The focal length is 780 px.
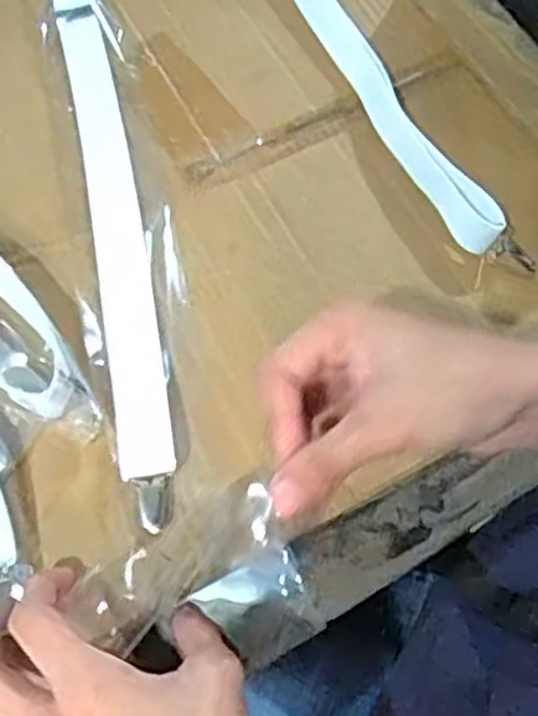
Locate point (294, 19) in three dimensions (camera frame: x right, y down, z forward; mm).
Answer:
(17, -227, 514)

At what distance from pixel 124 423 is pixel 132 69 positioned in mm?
242

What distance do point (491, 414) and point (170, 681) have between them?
0.167 metres

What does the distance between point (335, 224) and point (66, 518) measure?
0.718 ft

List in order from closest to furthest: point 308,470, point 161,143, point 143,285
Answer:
point 308,470, point 143,285, point 161,143

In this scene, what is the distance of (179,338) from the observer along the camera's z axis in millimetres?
431

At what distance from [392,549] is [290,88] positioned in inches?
11.45

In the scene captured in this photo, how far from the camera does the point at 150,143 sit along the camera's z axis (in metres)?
0.484

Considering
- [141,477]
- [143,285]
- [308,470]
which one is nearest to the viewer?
[308,470]

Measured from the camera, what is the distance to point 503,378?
11.97 inches

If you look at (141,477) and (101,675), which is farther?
(141,477)

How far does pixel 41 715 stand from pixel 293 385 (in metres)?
0.164

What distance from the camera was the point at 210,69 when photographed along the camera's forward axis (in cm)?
51.0

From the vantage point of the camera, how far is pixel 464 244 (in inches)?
17.45

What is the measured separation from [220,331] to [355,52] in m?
0.202

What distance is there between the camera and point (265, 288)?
448mm

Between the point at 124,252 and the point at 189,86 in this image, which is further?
the point at 189,86

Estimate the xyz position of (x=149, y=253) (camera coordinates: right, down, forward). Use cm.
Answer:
(-6.7, -6.0, 44.9)

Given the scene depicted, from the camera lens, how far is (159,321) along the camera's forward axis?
1.421 feet

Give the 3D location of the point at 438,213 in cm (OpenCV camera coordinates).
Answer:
(10.1, -8.6, 45.6)

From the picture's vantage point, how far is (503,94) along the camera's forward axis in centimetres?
48.0

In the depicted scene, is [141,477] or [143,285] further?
[143,285]

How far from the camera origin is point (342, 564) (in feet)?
1.328
